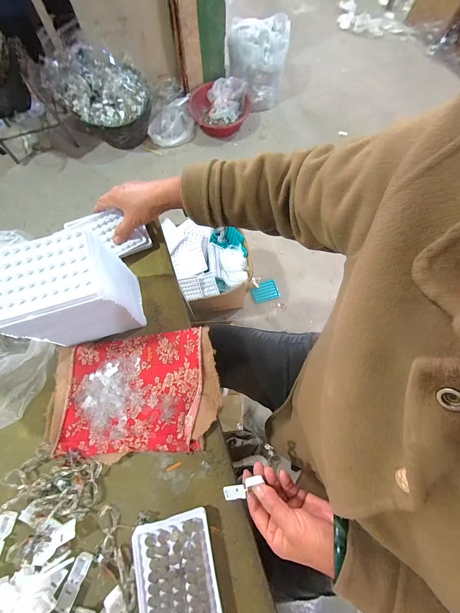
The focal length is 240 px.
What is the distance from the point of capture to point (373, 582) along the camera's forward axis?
237mm

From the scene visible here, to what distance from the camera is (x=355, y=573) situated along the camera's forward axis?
0.244 metres

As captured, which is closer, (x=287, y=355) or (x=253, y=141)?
(x=287, y=355)

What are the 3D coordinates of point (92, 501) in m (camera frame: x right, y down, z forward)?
(-0.186, 0.264, 0.320)

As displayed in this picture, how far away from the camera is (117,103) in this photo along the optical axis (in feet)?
3.824

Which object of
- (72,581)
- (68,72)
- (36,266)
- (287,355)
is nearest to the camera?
(36,266)

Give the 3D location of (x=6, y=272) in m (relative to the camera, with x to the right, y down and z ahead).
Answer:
(-0.245, -0.037, 0.260)

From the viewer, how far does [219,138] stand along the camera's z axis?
1429 mm

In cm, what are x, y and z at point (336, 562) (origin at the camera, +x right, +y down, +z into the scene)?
(11.5, 27.5, 25.4)

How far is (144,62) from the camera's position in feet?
4.146

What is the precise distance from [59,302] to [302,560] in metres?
0.395

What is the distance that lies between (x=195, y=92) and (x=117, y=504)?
1.910 metres

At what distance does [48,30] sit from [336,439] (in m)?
1.937

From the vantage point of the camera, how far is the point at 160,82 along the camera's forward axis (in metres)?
1.350

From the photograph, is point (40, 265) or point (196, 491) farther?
point (196, 491)

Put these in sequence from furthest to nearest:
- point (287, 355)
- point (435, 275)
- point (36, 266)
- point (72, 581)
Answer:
point (287, 355), point (72, 581), point (36, 266), point (435, 275)

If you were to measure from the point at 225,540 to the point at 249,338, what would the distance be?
0.299 meters

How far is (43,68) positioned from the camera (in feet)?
3.375

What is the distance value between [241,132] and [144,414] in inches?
63.22

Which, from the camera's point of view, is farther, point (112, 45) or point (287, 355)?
point (112, 45)

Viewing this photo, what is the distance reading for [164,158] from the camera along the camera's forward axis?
1357 mm

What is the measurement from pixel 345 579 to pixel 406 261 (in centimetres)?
32.3

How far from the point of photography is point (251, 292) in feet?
3.715
